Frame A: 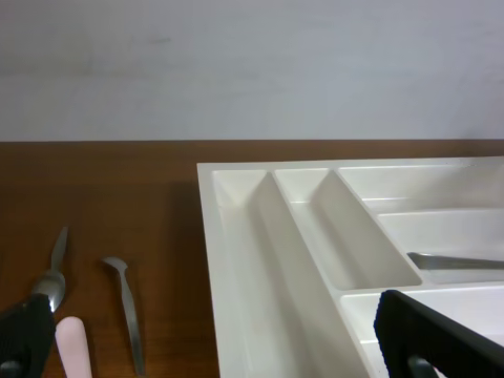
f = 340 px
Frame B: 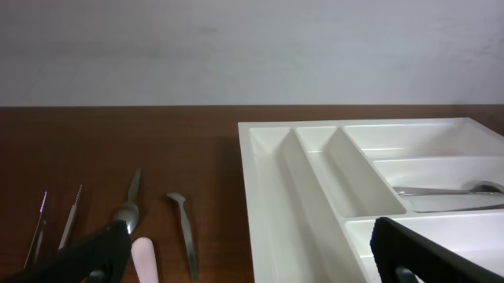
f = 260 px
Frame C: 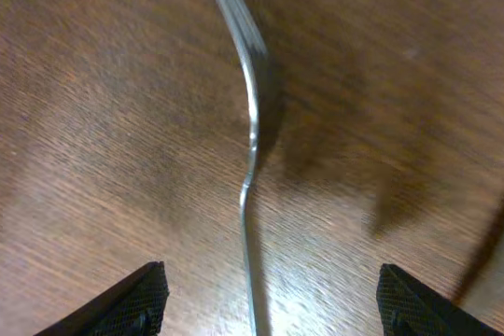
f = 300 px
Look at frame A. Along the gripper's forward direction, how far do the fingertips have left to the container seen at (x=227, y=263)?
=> 158 mm
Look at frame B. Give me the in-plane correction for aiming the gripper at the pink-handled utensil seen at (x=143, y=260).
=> 113 mm to the left; 155 mm down
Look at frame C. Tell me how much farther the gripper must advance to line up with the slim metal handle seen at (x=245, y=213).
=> 22 mm
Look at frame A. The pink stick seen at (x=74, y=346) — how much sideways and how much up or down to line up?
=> 111 mm to the left; 155 mm down
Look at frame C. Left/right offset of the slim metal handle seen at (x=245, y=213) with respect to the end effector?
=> 9 mm to the left
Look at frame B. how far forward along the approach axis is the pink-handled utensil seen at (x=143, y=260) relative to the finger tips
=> 113 mm
